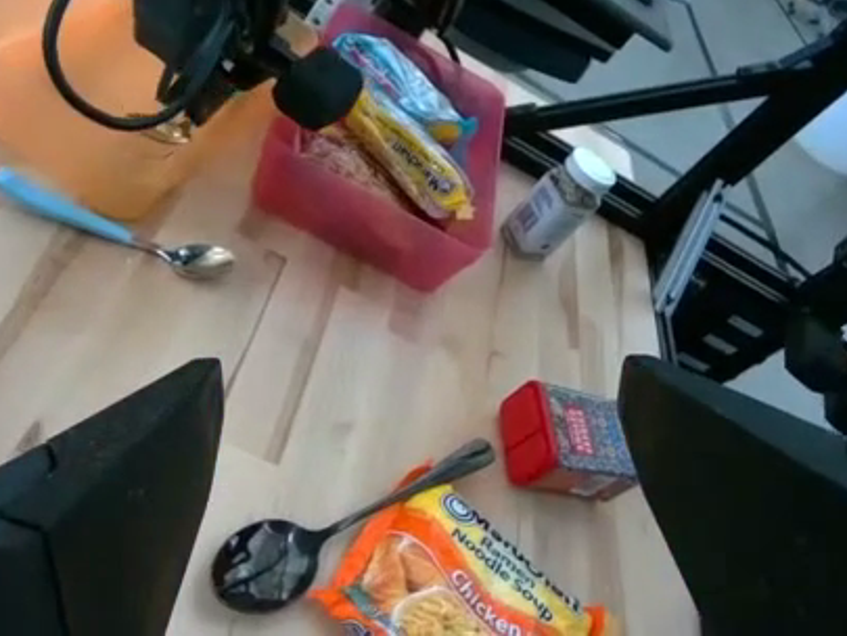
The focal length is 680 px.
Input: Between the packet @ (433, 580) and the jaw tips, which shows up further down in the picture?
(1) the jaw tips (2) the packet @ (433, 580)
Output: (2)
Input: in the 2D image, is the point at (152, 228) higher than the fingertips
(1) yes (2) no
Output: (1)
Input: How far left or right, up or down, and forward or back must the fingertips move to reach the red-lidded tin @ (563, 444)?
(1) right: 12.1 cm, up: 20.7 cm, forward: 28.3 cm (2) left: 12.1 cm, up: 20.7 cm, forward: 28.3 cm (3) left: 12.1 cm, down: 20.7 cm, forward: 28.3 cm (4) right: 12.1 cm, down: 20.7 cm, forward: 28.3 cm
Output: (4)
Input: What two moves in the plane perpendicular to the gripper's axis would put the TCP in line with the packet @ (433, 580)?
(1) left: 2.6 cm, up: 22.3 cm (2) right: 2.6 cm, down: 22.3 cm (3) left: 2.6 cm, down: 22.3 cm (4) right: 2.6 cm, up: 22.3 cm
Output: (2)
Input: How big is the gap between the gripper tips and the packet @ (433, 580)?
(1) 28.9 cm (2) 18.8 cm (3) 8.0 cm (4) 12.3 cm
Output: (1)
